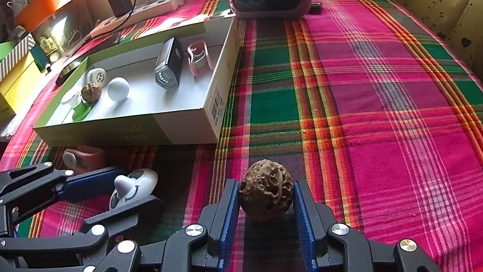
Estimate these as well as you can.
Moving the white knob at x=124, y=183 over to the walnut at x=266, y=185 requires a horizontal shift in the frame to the right.
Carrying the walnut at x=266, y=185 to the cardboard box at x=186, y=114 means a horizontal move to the left in the frame.
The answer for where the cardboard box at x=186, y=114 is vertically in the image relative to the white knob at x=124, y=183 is up.
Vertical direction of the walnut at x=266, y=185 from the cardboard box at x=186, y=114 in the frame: down
